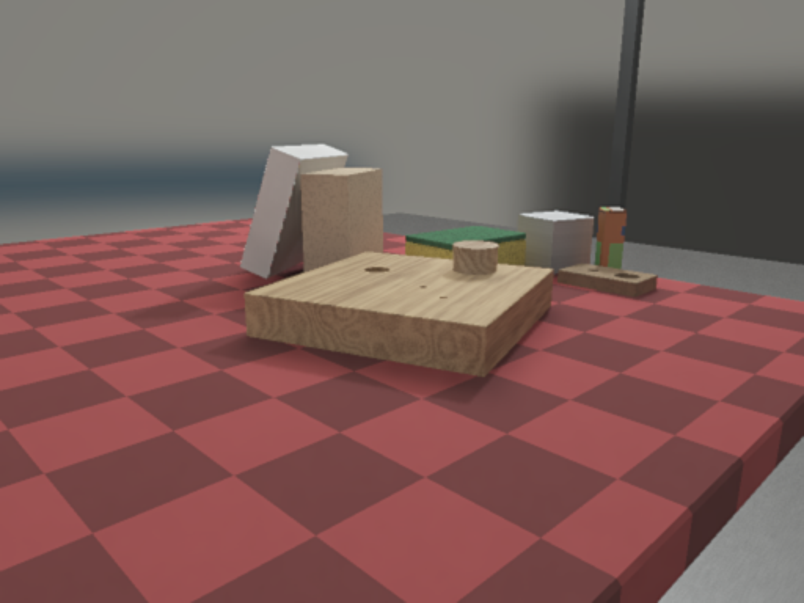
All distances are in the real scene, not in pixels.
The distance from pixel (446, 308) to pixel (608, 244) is 29.7 centimeters.
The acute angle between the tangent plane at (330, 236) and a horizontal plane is 90 degrees.
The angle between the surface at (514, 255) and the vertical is 0 degrees.
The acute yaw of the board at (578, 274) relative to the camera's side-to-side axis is 44 degrees.
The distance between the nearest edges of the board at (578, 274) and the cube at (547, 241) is 1.9 centimeters.
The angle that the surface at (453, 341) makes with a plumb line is 0 degrees.
